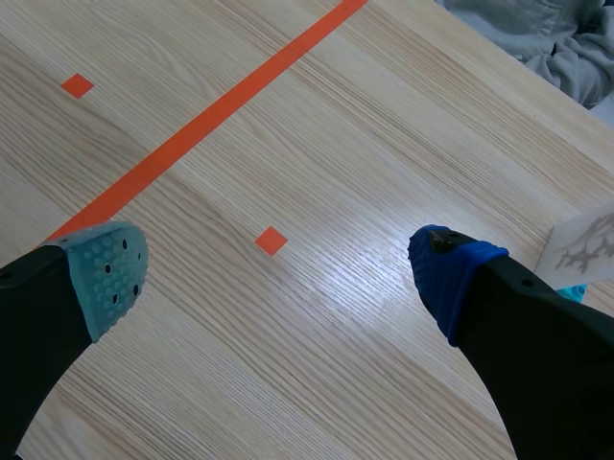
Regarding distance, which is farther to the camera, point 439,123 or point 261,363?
point 439,123

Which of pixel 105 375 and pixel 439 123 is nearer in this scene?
pixel 105 375

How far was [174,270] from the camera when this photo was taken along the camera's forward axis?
0.283 meters

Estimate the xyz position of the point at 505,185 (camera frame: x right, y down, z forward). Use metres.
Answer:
(0.201, -0.045, 0.388)

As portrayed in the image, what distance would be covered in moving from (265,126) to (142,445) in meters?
0.268

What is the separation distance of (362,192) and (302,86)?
0.127 meters

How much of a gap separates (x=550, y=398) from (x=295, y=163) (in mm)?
293

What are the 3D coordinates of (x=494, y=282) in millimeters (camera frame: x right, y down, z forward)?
(41, 12, 85)

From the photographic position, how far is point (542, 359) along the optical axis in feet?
0.234

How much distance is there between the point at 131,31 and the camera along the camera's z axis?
35.6 centimetres

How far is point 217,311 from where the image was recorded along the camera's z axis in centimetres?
27.9

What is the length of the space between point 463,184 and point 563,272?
119 millimetres

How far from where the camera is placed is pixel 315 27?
0.413 m

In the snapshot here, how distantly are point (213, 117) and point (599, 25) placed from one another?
690 mm

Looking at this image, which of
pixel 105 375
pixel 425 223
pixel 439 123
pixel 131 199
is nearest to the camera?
pixel 105 375

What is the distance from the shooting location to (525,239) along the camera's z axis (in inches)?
14.48

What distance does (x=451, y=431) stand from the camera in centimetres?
28.3

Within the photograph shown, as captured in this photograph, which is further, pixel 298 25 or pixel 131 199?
pixel 298 25

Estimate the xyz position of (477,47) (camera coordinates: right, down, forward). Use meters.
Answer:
(0.205, -0.225, 0.461)

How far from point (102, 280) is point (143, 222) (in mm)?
208

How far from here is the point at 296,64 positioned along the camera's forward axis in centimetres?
38.6

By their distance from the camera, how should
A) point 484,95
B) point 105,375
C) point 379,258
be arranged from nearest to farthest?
1. point 105,375
2. point 379,258
3. point 484,95

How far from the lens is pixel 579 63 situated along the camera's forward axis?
0.612 metres
